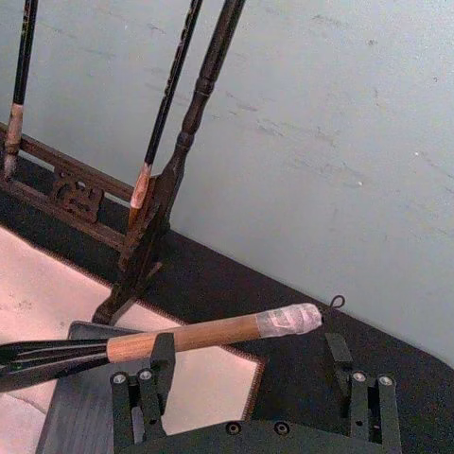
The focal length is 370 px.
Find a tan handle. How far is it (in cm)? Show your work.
Pixel: (298, 319)
Edges: (107, 349), (319, 315)
Size in pixels = √((319 − 107)² + (349 − 315)²) = 215 px
Physical size ≈ 11.3 cm
Distance = focal length × physical size ÷ size in pixels = 370 × 11.3 ÷ 215 = 19.4 cm
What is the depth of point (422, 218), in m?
0.406
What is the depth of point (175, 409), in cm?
26.6
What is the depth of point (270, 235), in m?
0.460
